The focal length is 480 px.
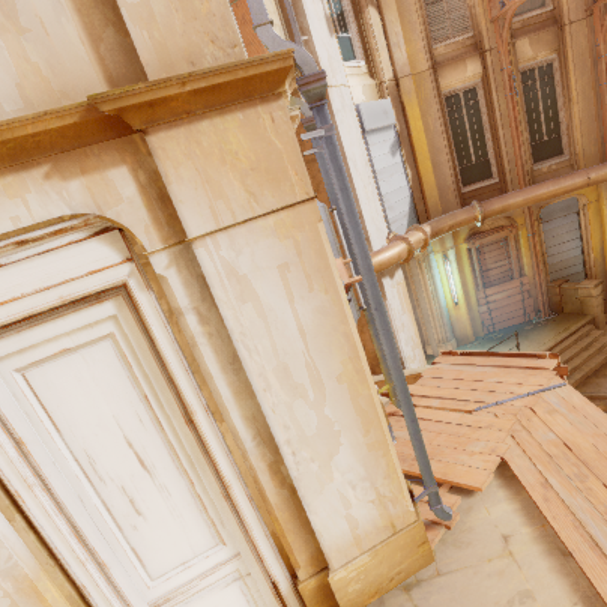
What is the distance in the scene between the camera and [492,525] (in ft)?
15.7

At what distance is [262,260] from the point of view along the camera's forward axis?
3742 millimetres

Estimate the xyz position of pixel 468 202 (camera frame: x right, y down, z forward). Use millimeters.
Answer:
(5066, -3011, 14660)

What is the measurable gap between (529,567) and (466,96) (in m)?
13.3

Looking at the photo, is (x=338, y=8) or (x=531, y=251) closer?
(x=338, y=8)

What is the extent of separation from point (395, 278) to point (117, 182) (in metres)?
9.72

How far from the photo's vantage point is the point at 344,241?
678 cm

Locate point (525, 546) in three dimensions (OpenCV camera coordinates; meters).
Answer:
(2.25, 2.46, 4.37)

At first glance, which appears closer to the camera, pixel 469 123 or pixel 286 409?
pixel 286 409

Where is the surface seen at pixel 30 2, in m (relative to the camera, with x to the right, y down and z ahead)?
(-1.62, -1.79, 3.42)

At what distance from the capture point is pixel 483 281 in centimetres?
1508

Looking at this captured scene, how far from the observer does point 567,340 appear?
13.3 meters

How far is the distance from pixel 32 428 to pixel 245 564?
7.15 ft

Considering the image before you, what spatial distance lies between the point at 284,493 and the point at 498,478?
2.90 m

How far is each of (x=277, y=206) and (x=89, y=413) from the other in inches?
83.4

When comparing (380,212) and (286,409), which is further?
(380,212)

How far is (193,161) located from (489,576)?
4.43m

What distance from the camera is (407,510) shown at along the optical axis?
14.6 feet

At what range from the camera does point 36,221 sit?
11.1ft

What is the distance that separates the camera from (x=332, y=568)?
168 inches

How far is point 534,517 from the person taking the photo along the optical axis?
467cm

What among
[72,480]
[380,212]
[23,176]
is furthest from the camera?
[380,212]

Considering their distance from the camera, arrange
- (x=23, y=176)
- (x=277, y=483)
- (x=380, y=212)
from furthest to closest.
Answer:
1. (x=380, y=212)
2. (x=277, y=483)
3. (x=23, y=176)
